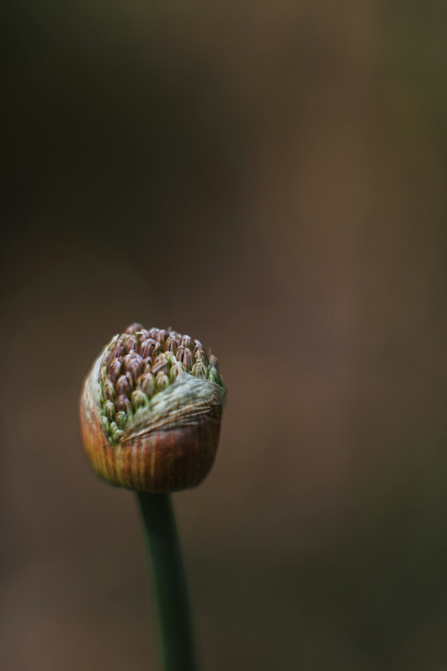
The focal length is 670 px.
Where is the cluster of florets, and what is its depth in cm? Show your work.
Position in the image: (146, 371)
Opposite edges: (100, 402), (198, 341)
Apparent size = √((198 − 100)² + (402 − 341)²) = 115 px
Actual size ≈ 2.1 cm
Distance from the camera = focal length × actual size ÷ apparent size = 670 × 2.1 ÷ 115 = 12.2 cm
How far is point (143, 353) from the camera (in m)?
0.125
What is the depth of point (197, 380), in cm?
12.5
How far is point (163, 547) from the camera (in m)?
0.133
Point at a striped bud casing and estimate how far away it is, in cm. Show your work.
Position in the image: (153, 410)
Opposite edges: (150, 491), (155, 329)
Apparent size = √((155 − 150)² + (491 − 329)²) = 162 px
Actual size ≈ 3.0 cm
Distance from the camera = focal length × actual size ÷ apparent size = 670 × 3.0 ÷ 162 = 12.4 cm
